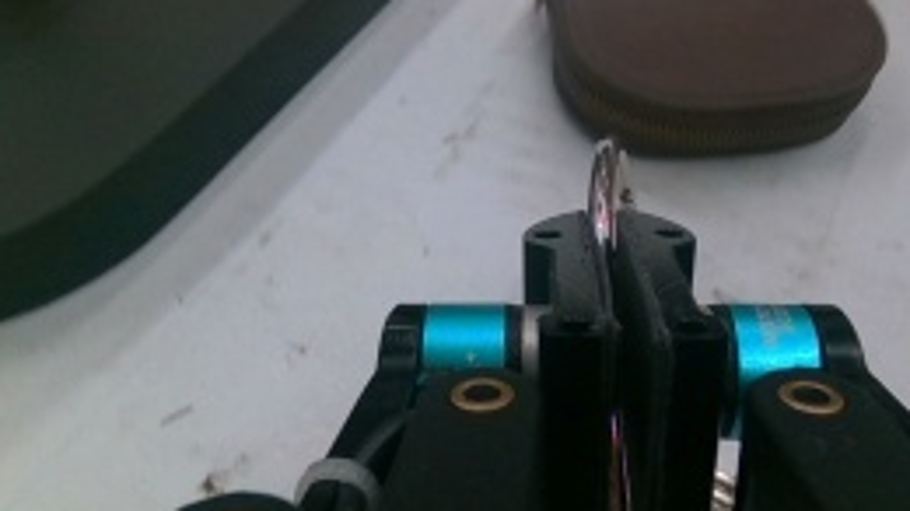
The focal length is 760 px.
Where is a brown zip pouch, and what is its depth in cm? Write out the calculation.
Position in the image: (719, 33)
Endpoints: (555, 57), (883, 33)
Apparent size = √((883 − 555)² + (57 − 33)²) = 329 px
Actual size ≈ 10.8 cm
Distance = focal length × actual size ÷ apparent size = 760 × 10.8 ÷ 329 = 24.9 cm
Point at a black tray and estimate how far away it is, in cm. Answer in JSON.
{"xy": [75, 22], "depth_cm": 28.3}
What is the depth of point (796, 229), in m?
0.237
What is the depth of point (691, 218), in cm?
23.8
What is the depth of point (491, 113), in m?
0.262
